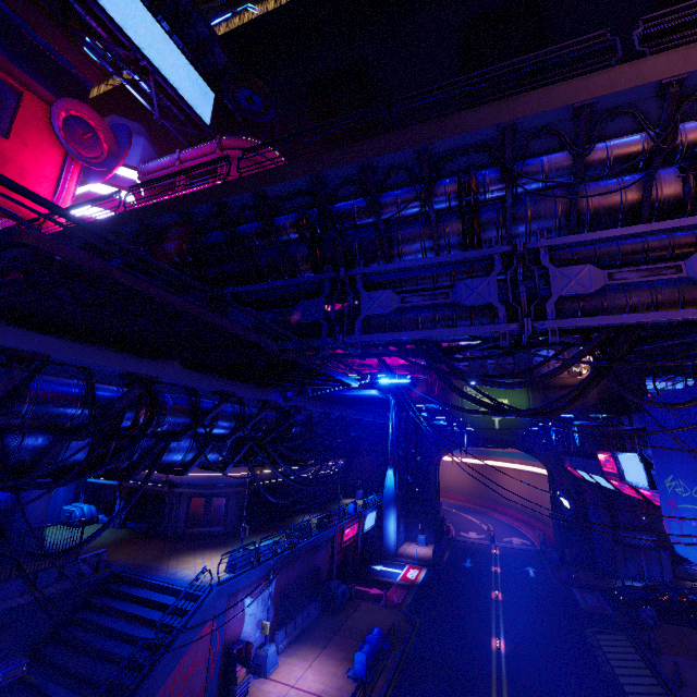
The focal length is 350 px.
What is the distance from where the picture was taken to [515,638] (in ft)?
69.9

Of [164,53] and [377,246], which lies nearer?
[377,246]

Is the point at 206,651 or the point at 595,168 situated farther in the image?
the point at 206,651

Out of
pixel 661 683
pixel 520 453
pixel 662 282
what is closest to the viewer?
pixel 662 282

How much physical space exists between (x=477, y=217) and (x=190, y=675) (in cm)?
1974

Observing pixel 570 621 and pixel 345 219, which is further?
pixel 570 621

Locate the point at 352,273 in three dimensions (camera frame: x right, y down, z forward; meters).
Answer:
(0.12, -2.31, 10.80)

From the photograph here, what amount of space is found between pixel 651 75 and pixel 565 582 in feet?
120

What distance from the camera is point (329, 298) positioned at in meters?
11.6

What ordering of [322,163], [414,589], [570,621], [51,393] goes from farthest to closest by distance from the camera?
[414,589] > [570,621] > [322,163] > [51,393]

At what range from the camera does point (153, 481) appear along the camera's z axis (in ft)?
81.4

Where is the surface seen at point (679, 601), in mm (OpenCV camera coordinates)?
(23444, 17960, 24719)

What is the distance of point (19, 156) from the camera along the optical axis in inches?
819

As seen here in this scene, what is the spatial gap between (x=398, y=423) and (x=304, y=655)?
17.0 metres

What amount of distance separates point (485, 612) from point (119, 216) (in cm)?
3179

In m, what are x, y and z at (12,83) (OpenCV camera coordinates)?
(-19.96, -15.75, 20.70)

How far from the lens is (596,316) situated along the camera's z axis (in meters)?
8.07

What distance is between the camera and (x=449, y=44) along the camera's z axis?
2013 inches

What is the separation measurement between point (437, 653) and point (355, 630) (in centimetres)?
486

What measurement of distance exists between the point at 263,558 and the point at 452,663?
11.6 m

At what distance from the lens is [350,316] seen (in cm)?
1091

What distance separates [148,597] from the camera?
15.9 meters

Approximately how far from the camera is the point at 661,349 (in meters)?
39.4
